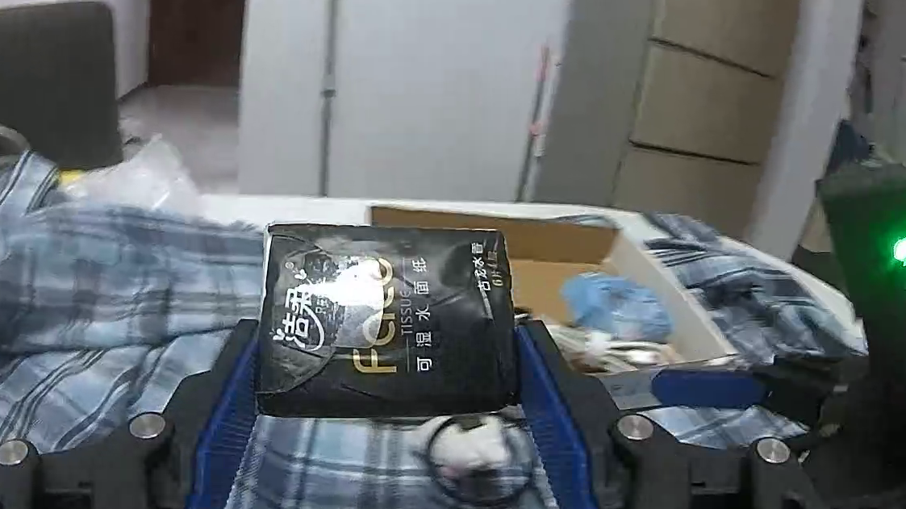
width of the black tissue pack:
0.061 metres
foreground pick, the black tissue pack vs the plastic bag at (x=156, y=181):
the black tissue pack
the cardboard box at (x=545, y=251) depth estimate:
0.424 metres
